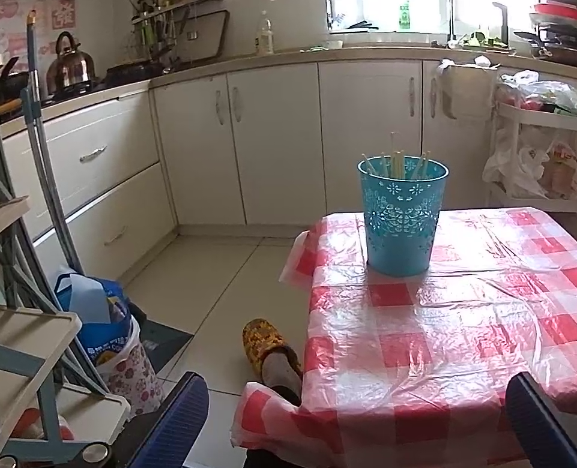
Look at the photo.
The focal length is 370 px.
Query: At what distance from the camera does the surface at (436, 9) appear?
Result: 153.2 cm.
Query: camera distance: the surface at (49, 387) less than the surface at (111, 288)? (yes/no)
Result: Yes.
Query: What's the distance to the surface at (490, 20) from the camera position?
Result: 142.9 cm.
